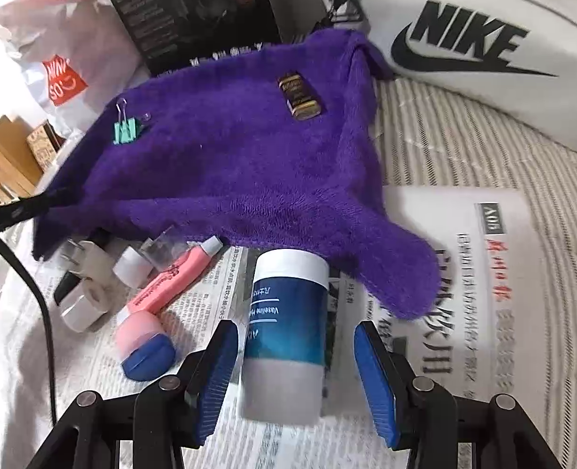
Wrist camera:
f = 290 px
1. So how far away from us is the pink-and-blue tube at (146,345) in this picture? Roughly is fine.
~0.14 metres
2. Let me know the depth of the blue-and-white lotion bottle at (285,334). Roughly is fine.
~0.10 metres
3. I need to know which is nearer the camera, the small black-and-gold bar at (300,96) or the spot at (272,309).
the spot at (272,309)
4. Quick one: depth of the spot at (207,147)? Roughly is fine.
~0.24 metres
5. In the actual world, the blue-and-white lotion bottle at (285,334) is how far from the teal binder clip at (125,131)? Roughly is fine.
~0.31 metres
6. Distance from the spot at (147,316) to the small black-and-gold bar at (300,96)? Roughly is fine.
~0.21 metres
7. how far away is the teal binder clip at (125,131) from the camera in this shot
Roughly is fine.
~0.29 metres
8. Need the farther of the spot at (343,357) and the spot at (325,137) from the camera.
the spot at (325,137)
